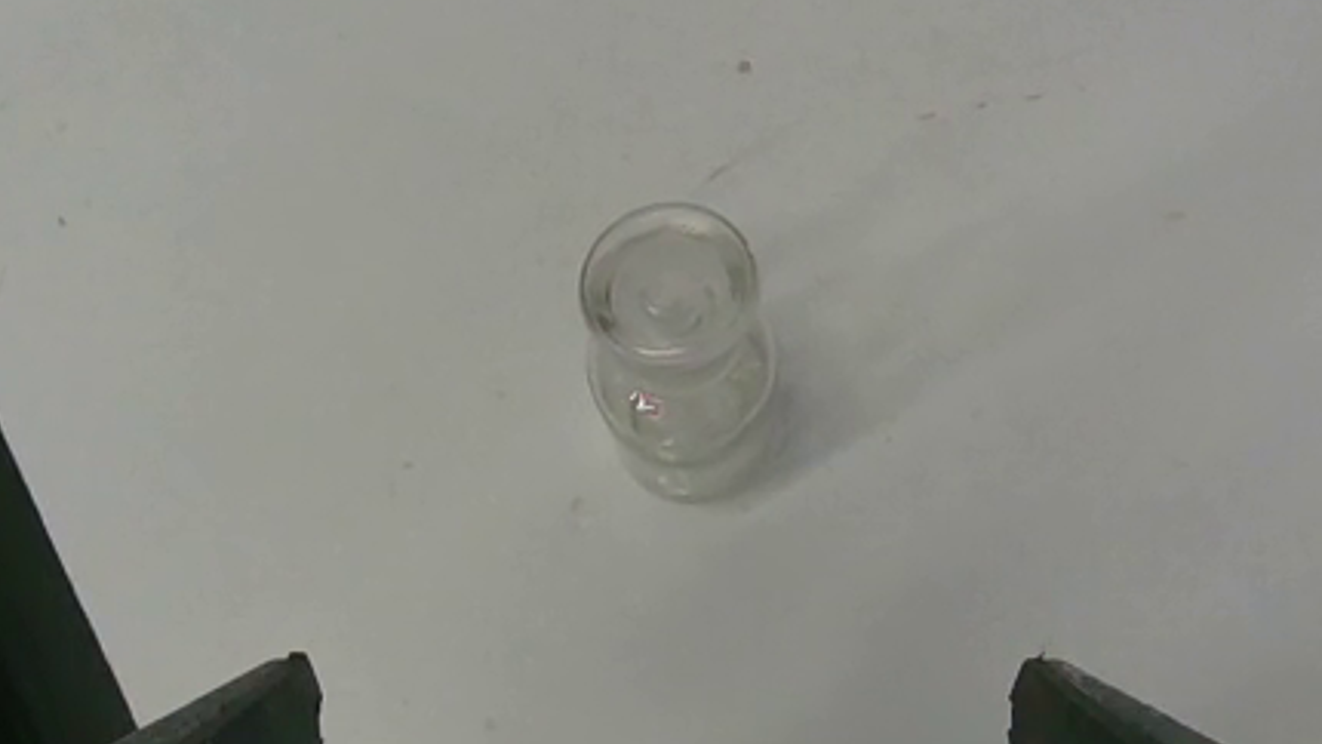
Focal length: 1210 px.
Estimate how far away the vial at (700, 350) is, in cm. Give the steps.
Real size ≈ 4.2 cm
Opposite edges: (587, 360), (771, 344)
Size in pixels = √((771 − 587)² + (360 − 344)²) = 185 px
Distance = focal length × real size / size in pixels = 1210 × 4.2 / 185 = 27.5 cm
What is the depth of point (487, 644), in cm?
32.9
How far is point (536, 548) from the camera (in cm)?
33.5
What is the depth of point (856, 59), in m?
0.364
